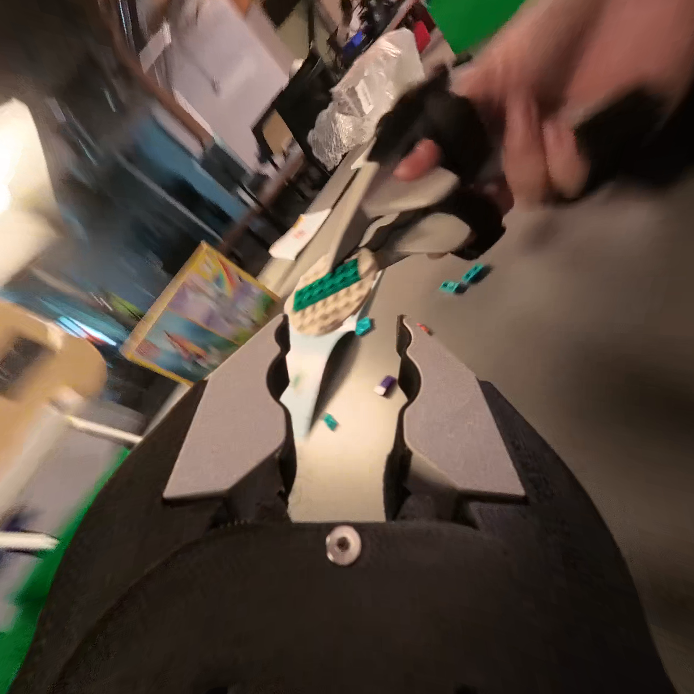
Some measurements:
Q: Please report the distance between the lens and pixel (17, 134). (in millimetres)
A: By my estimate, pixel (17, 134) is 399 millimetres from the camera.
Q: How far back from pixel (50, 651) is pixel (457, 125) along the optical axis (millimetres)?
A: The difference in camera distance, pixel (457, 125) minus pixel (50, 651), is 103 millimetres.
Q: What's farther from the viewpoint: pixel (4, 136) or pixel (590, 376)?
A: Of pixel (4, 136) and pixel (590, 376), the more remote from the camera is pixel (4, 136).
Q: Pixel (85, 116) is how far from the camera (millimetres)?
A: In this image, the depth of pixel (85, 116) is roughly 3919 millimetres.
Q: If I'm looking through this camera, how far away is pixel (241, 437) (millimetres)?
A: The range from the camera to pixel (241, 437) is 73 millimetres.
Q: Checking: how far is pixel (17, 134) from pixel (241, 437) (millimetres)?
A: Measured in 3D, the distance from pixel (17, 134) to pixel (241, 437) is 621 millimetres.
